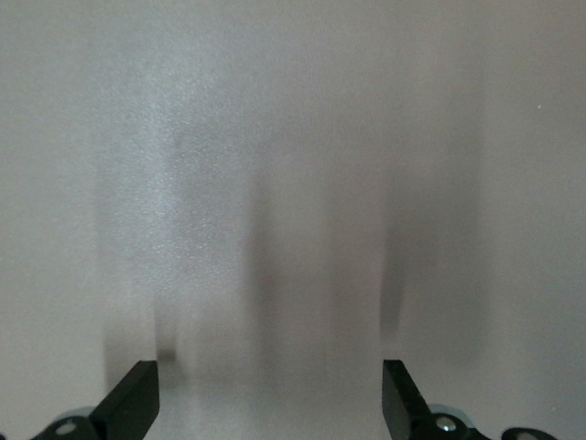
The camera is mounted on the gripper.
What distance separates the spot at 79,363 from the camera? Reply in plain English.

Close to 0.151 metres.

What is the depth value of the spot at 92,60? Reply in plain English.

I'd say 0.145 metres.

How far does the spot at 208,194 lie from the point of view of this shot? Reply in plain English.

Maybe 0.151 metres.

Report the depth value at the spot at 580,264. Reply in plain English.

0.163 metres, roughly.

How far into the scene is the spot at 332,314, counting from the camera? Reply in plain English.

Estimated at 0.157 metres.

